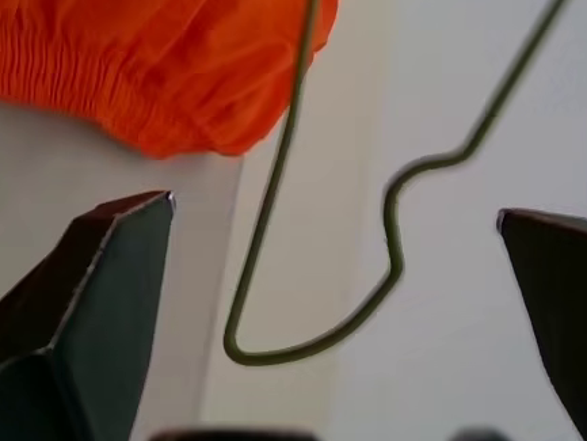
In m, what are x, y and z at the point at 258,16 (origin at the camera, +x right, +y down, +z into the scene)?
(-0.018, -0.101, 0.259)

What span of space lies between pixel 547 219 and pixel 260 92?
0.219 meters

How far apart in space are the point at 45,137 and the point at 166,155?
5.7cm

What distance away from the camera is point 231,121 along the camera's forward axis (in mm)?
282

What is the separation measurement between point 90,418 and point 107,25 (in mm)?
189

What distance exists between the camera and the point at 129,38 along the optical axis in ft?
0.728

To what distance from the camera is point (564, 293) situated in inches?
3.20

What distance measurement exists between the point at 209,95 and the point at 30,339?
8.62 inches

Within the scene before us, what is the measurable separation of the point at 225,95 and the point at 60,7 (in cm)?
8.9

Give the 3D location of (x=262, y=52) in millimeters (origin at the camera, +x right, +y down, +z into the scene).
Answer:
(-16, -88, 273)

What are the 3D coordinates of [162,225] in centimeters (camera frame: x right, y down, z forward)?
(-2.4, 0.1, 9.9)

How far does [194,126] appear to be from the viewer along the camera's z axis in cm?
27.0

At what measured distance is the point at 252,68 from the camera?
10.77 inches

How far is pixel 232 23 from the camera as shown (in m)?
0.250

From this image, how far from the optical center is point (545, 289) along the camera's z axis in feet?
0.286

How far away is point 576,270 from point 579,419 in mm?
22

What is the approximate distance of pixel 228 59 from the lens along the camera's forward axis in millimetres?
258

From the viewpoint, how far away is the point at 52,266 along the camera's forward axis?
0.070 metres
